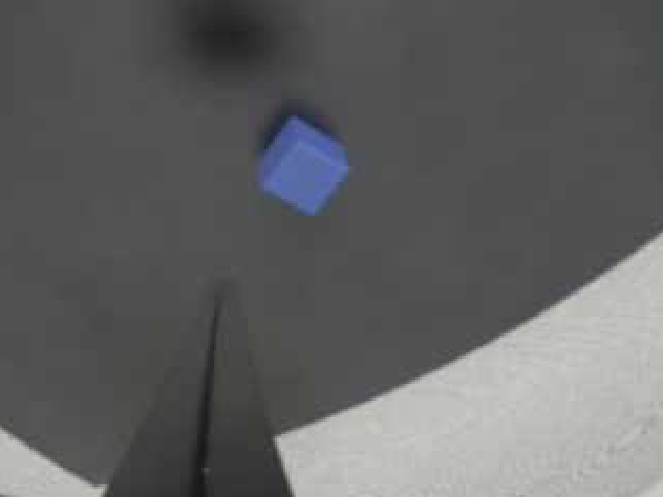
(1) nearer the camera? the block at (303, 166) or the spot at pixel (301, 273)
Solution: block at (303, 166)
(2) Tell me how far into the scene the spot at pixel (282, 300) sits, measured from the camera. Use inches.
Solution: 12.3
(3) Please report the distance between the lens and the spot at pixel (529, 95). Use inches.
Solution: 10.0
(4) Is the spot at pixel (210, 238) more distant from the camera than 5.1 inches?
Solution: yes
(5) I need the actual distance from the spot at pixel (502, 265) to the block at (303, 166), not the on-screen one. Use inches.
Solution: 6.8
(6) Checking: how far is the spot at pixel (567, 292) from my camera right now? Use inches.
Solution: 14.2
